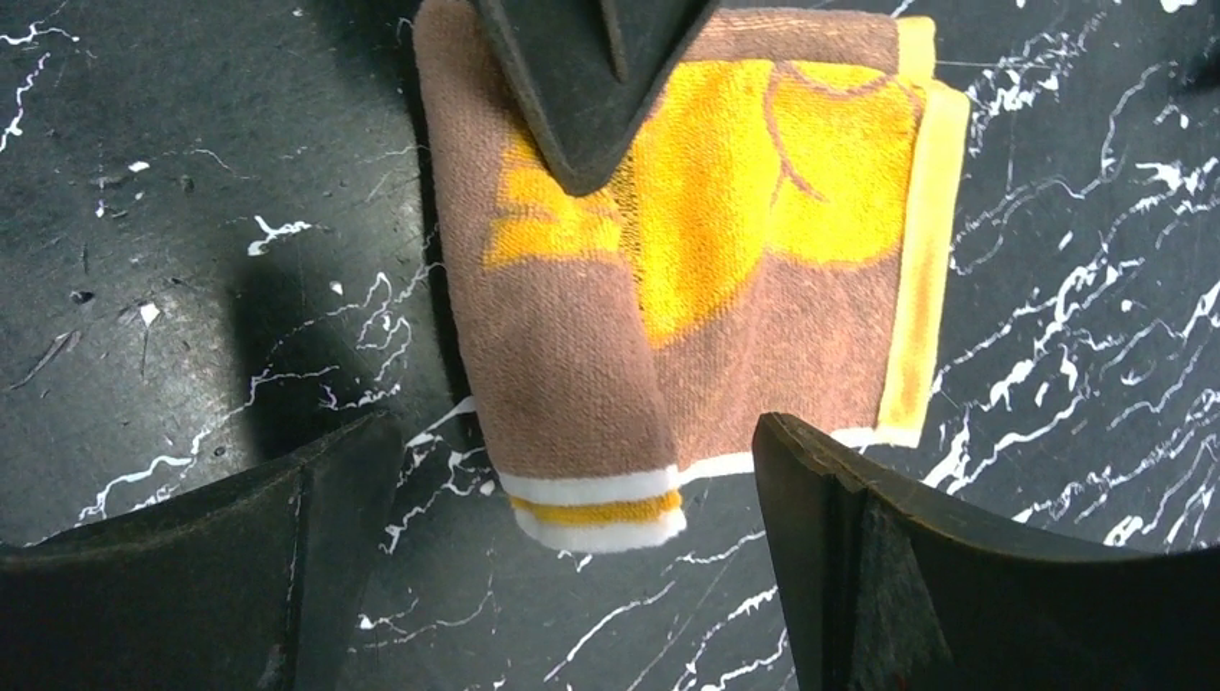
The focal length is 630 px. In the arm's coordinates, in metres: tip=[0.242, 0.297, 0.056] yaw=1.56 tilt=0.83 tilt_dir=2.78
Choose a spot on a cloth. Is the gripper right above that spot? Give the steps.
Cloth: at (697, 298)
Where the gripper would land: (575, 423)
Gap right in the image ≈ 0.047 m
Gap up in the image ≈ 0.029 m
Image right, in the arm's axes = (cos(yaw), sin(yaw)) = (cos(1.56), sin(1.56)) = (0.011, 1.000)
Image up, in the arm's axes = (-sin(yaw), cos(yaw)) = (-1.000, 0.011)
Move = gap right · image right + gap up · image up = 0.047 · (0.011, 1.000) + 0.029 · (-1.000, 0.011) = (-0.028, 0.047) m
Goal = tip + move = (0.242, 0.297) + (-0.028, 0.047) = (0.214, 0.344) m
Length of the move = √((-0.028)² + 0.047²) = 0.055 m
Lined up (within 0.02 m)? 0.055 ≥ 0.02, so no
